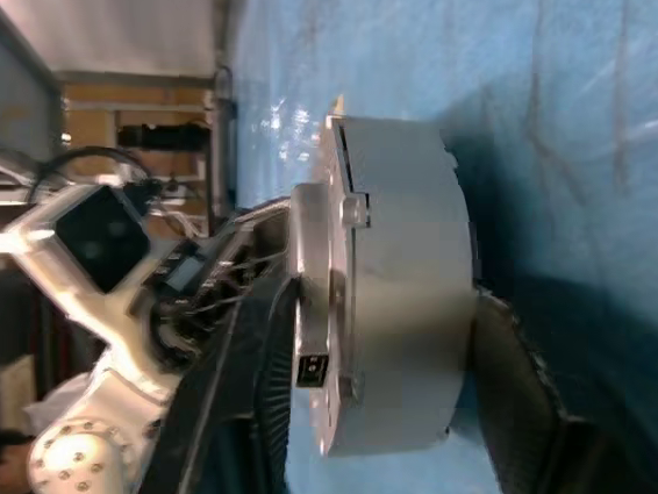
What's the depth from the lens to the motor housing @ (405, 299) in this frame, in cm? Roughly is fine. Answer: 8 centimeters
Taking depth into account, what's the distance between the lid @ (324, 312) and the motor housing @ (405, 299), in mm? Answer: 18 millimeters
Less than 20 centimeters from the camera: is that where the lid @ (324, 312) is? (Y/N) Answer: Y
